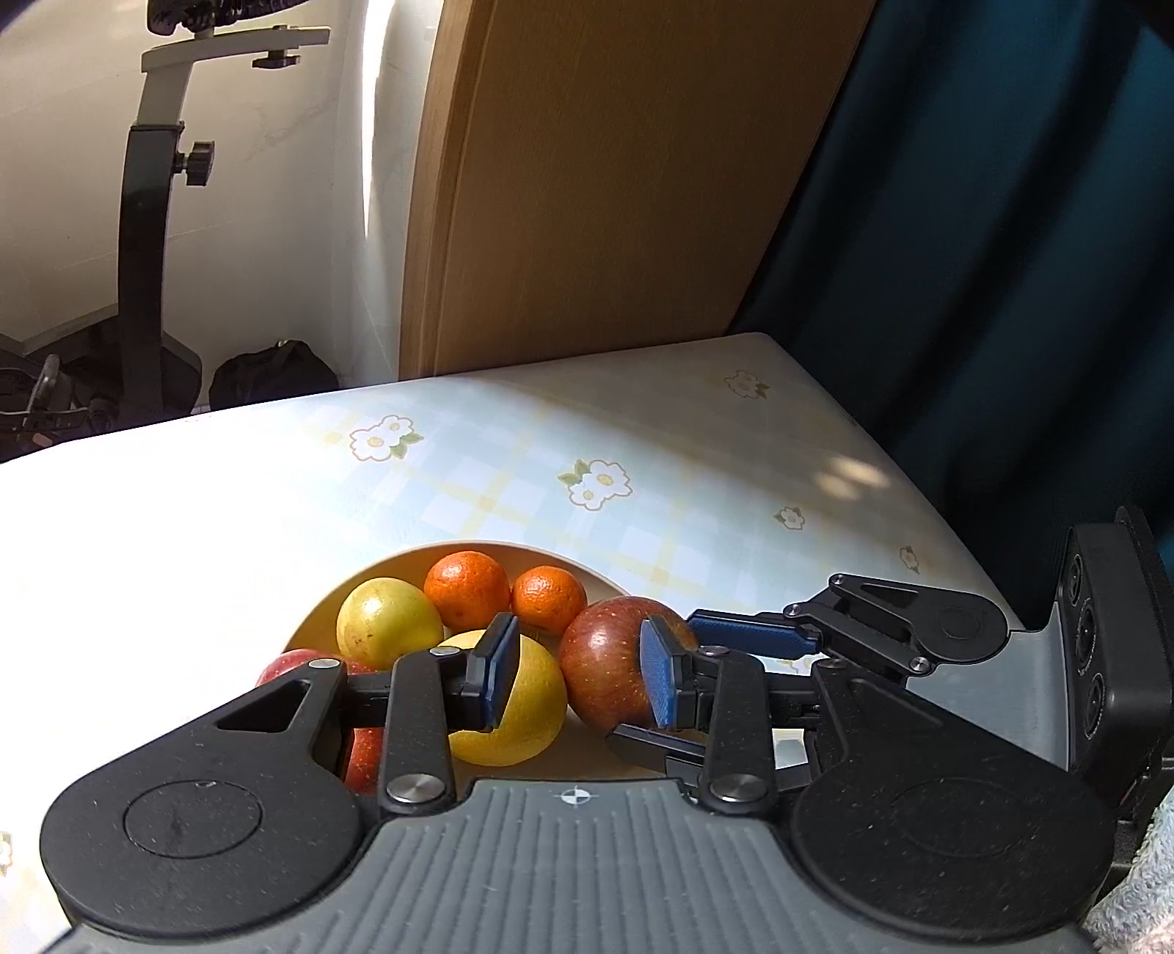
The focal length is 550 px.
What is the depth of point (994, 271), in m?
0.358
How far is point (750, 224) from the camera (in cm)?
43.5
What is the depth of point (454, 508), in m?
0.313
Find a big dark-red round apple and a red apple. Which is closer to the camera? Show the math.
Big dark-red round apple: at (360, 776), depth ≈ 15.4 cm
Red apple: at (601, 643), depth ≈ 21.4 cm
Comparison: 15.4 < 21.4
Closer: big dark-red round apple
